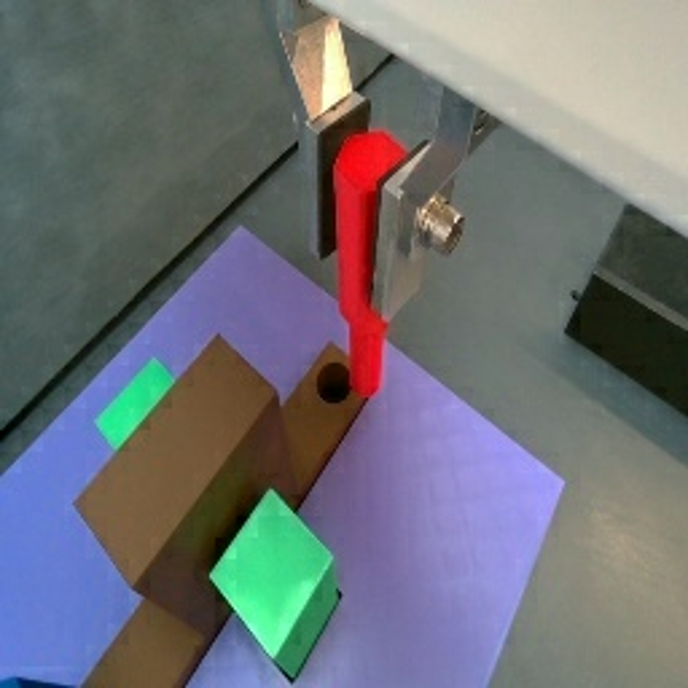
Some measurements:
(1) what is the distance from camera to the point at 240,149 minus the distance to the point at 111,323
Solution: 2.0 inches
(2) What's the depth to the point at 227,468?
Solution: 5.2 inches
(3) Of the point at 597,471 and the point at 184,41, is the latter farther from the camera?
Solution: yes
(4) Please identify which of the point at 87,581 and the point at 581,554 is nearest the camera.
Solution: the point at 87,581
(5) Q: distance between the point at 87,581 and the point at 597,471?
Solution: 11.3 inches
